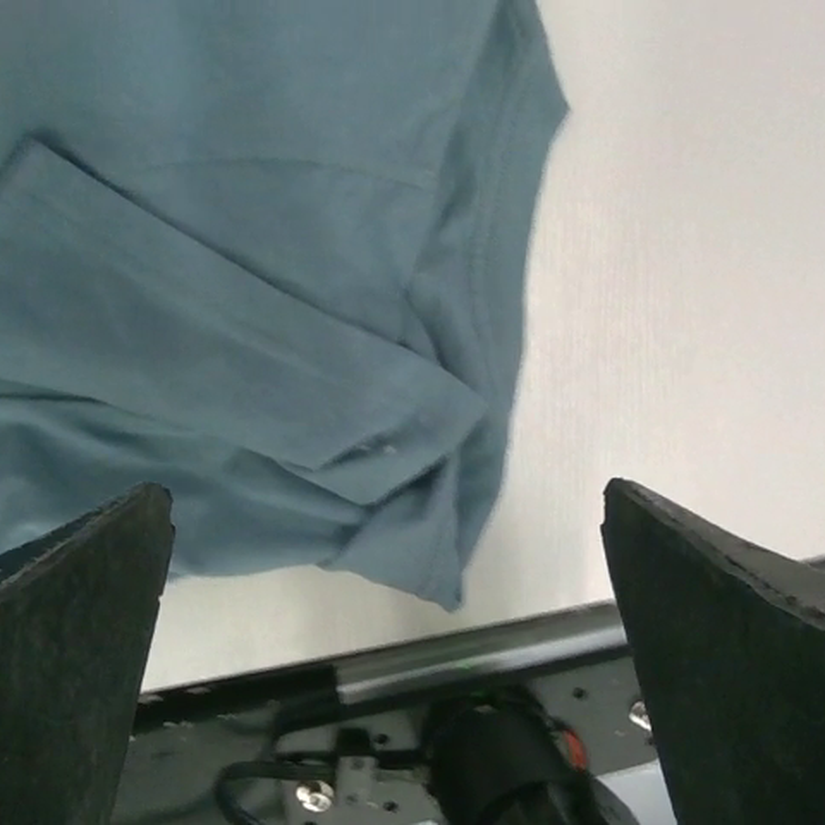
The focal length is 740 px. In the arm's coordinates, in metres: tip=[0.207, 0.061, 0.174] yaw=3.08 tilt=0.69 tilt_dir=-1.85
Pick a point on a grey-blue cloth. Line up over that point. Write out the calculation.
Grey-blue cloth: pixel (91, 248)
Going straight down, the gripper lands at: (319, 373)
Error right in the image ≈ -0.085 m
Error up in the image ≈ 0.050 m
Image right, in the arm's axes = (cos(yaw), sin(yaw)) = (cos(3.08), sin(3.08)) = (-0.998, 0.062)
Image up, in the arm's axes = (-sin(yaw), cos(yaw)) = (-0.062, -0.998)
Move = error right × image right + error up × image up = -0.085 × (-0.998, 0.062) + 0.050 × (-0.062, -0.998) = (0.082, -0.055) m
Goal = tip + move = (0.207, 0.061) + (0.082, -0.055) = (0.289, 0.006) m
Distance to move = √(0.082² + (-0.055)²) = 0.099 m
Lined up to begin with (within 0.02 m)? 0.099 ≥ 0.02, so no
